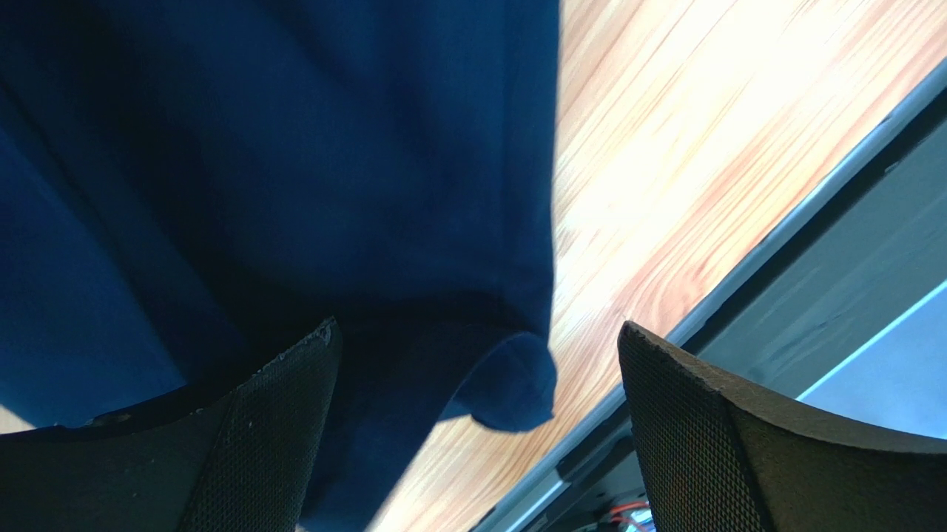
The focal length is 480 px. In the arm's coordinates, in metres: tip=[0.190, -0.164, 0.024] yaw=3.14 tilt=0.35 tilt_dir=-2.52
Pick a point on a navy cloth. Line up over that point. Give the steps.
Navy cloth: at (277, 154)
Going straight down, the gripper lands at: (465, 298)
Gap right in the image ~ -0.046 m
Gap up in the image ~ 0.057 m
Image right, in the arm's axes = (cos(yaw), sin(yaw)) = (cos(3.14), sin(3.14)) = (-1.000, 0.002)
Image up, in the arm's axes = (-sin(yaw), cos(yaw)) = (-0.002, -1.000)
Move = gap right * image right + gap up * image up = -0.046 * (-1.000, 0.002) + 0.057 * (-0.002, -1.000) = (0.046, -0.057) m
Target = tip + move = (0.190, -0.164) + (0.046, -0.057) = (0.236, -0.221) m
Distance to move = sqrt(0.046**2 + (-0.057)**2) = 0.073 m
Lined up before the move (within 0.02 m)? 0.073 >= 0.02, so no
